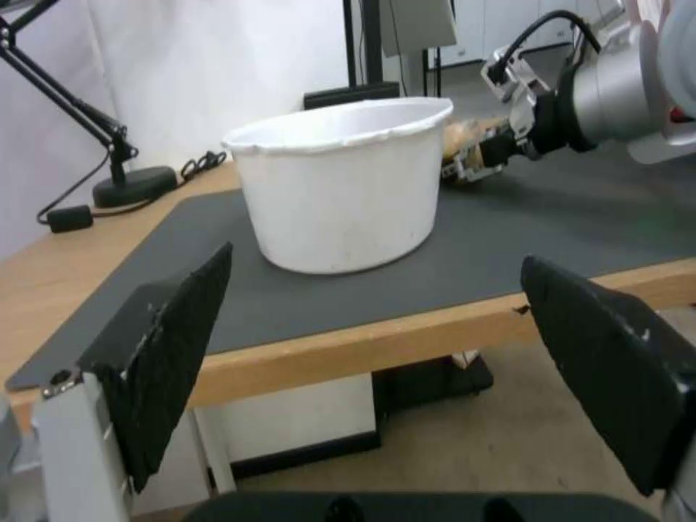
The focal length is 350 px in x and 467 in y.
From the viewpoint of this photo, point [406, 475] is 106.6 centimeters away.
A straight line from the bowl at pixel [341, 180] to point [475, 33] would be 295.4 centimeters long.
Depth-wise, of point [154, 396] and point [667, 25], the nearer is point [154, 396].
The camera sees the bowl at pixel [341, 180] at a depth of 27.2 centimeters.
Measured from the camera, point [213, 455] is 102.5 centimeters away.
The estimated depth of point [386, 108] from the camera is 43.7 centimeters.
